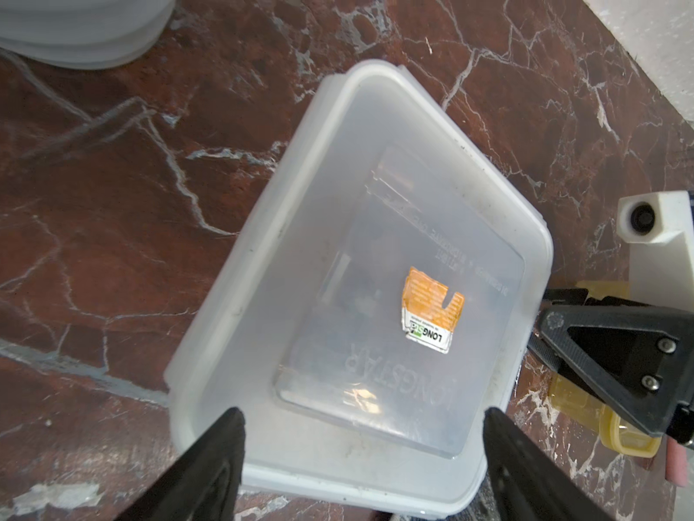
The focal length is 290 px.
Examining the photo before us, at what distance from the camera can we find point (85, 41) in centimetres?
12.7

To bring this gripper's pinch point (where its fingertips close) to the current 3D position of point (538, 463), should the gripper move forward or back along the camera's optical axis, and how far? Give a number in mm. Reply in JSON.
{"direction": "back", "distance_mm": 29}

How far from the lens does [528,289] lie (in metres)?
0.166

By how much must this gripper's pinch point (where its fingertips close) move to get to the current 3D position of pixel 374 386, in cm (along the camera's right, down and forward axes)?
(0.6, 0.3, 3.5)

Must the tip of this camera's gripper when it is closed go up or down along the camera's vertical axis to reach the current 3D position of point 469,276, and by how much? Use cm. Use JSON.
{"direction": "up", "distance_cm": 4.2}

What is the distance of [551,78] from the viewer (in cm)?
30.3

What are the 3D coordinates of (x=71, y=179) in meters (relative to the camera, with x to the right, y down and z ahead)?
(-0.133, -0.037, 0.151)

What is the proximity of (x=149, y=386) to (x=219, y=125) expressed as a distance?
5.59 inches

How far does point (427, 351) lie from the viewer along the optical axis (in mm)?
142

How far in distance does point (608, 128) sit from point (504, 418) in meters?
0.449

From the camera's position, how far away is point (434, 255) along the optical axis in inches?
5.61

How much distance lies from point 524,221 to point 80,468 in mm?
263

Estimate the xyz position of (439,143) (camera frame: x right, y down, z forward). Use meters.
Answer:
(0.045, -0.053, 0.138)

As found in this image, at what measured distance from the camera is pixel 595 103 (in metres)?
0.340

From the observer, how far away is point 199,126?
0.172 m

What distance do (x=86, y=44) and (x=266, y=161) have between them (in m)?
0.086

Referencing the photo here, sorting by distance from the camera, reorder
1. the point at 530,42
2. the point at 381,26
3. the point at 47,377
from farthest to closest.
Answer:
the point at 530,42
the point at 381,26
the point at 47,377

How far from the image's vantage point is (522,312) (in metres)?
0.167

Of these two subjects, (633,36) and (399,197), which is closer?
(399,197)

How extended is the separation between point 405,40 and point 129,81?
0.614 ft

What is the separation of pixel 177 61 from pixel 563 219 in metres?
0.383

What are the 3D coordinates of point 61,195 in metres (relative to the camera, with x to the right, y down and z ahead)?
(-0.137, -0.029, 0.150)

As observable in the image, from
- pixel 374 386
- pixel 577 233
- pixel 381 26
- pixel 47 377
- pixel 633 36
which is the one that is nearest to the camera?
pixel 374 386

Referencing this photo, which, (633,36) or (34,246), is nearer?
(34,246)

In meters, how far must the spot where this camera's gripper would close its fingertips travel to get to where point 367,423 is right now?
0.039

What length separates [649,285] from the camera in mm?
175

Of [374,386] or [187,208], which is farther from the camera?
[187,208]
